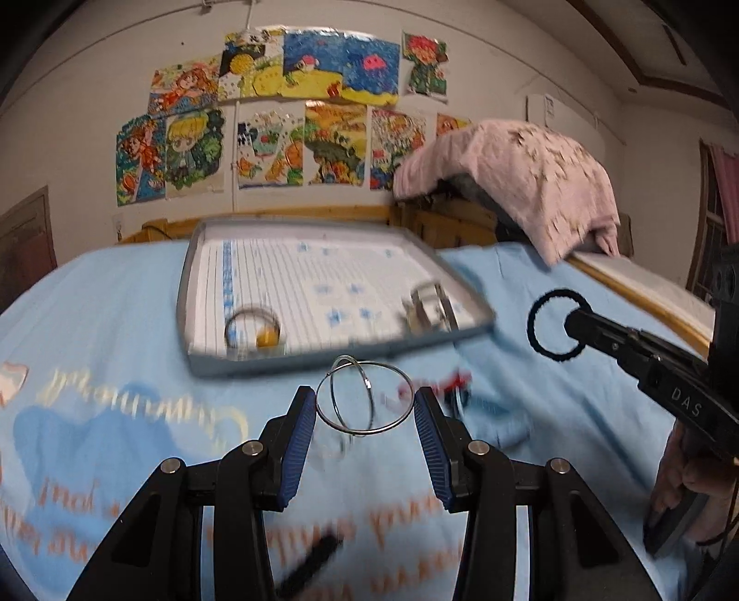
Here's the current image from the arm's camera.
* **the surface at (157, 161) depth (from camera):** 76.1 centimeters
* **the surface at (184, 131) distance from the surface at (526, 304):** 123.6 centimeters
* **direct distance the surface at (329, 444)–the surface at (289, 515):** 6.2 centimeters
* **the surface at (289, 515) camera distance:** 14.2 centimeters
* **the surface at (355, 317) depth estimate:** 31.3 centimeters
